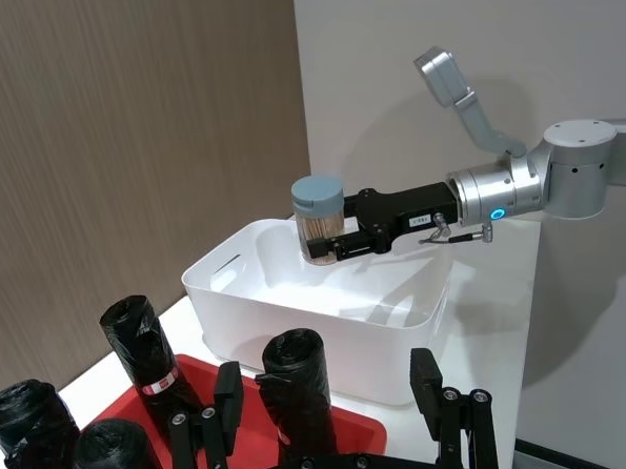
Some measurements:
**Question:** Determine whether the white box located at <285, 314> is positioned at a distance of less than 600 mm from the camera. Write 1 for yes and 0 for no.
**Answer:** 1

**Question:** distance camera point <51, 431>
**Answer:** about 279 mm

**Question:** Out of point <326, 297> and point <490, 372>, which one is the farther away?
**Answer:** point <326, 297>

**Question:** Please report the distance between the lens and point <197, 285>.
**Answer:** about 523 mm

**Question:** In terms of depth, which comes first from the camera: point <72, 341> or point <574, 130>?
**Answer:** point <574, 130>

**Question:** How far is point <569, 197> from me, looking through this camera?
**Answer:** about 389 mm

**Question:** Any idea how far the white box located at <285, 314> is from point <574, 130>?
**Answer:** about 330 mm

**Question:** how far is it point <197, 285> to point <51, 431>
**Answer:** about 256 mm

